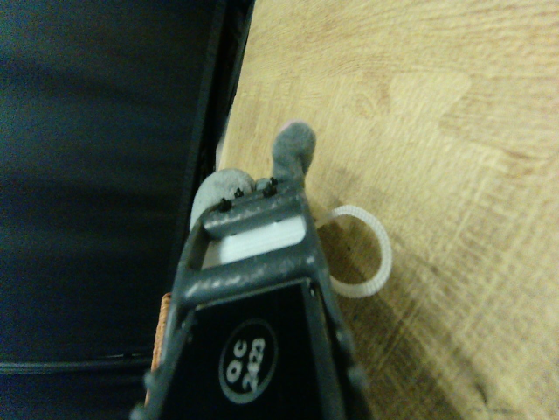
Less than 100 cm from the camera: is that where the spot at 231,85 is? Yes or no? Yes
Less than 100 cm from the camera: is that where the spot at 122,296 is? Yes or no? Yes
Less than 4.6 cm from the camera: is that where the spot at 488,120 is? Yes or no? No
Less than 12 cm from the camera: is that where the spot at 528,225 is? Yes or no? Yes
Less than 4 cm from the camera: is that where the spot at 527,67 is? Yes or no? No
